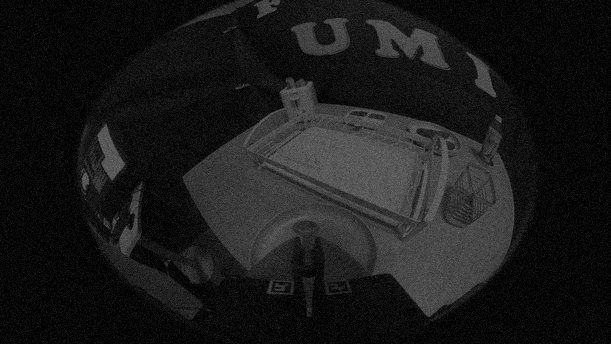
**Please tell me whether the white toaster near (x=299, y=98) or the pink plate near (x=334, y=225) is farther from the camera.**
The white toaster.

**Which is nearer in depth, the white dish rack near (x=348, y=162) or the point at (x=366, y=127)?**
The white dish rack near (x=348, y=162).

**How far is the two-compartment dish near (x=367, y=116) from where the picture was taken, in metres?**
0.544m.

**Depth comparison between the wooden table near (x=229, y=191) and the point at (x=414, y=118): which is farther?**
The point at (x=414, y=118).

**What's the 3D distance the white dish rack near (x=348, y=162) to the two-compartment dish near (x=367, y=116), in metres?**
0.336m.

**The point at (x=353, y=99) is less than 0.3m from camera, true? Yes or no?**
No.

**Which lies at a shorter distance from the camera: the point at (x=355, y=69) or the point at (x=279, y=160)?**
The point at (x=279, y=160).

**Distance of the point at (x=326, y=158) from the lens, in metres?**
0.380m.

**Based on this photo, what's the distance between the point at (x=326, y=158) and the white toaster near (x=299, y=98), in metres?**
0.298m.

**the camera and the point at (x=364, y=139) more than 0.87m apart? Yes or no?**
No.

